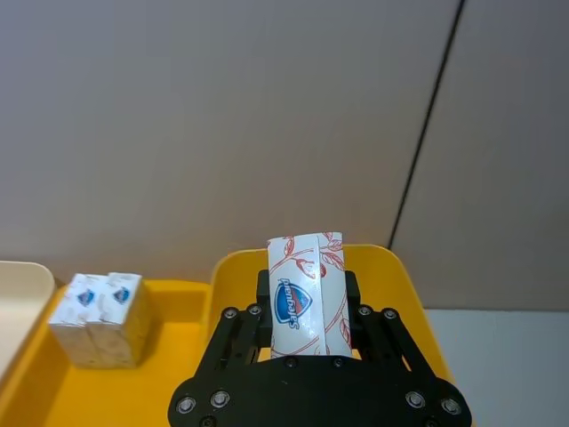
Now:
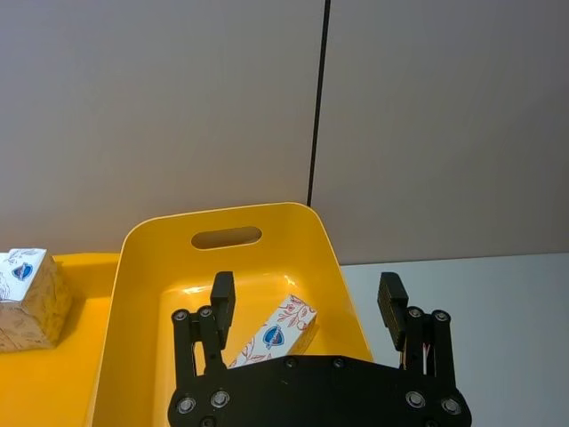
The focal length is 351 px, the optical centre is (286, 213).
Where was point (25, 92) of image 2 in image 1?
[149, 134]
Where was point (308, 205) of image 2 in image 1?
[389, 248]
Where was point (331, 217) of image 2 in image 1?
[409, 260]
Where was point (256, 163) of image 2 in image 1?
[346, 206]
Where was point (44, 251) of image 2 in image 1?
[140, 277]
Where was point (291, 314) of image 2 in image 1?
hidden
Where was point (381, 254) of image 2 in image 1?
[454, 299]
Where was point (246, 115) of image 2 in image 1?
[345, 162]
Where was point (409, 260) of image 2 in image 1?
[482, 307]
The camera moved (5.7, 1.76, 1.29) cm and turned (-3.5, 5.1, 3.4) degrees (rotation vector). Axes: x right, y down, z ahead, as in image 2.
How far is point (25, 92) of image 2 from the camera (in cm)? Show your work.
In image 1: (149, 134)
Lens distortion: small
Without the rotation = (149, 134) rotated by (3.5, -5.1, -3.4) degrees = (104, 117)
Disparity in x = 104 - 25 = 79 px
Pixels from centre = 104 - 286 = -182 px
Depth = (focal length × move right - pixels from centre × move ahead) / disparity = (351 × 5.7 - (-182) × 1.29) / 79 = (2000.7 - (-234.78)) / 79 = 2235.48 / 79 = 28.3 cm
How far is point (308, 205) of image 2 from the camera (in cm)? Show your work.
In image 1: (389, 248)
Lens distortion: small
Without the rotation = (389, 248) rotated by (3.5, -5.1, -3.4) degrees = (357, 221)
Disparity in x = 357 - 308 = 49 px
Pixels from centre = 357 - 286 = 71 px
Depth = (focal length × move right - pixels from centre × move ahead) / disparity = (351 × 5.7 - 71 × 1.29) / 49 = (2000.7 - 91.59) / 49 = 1909.11 / 49 = 39.0 cm
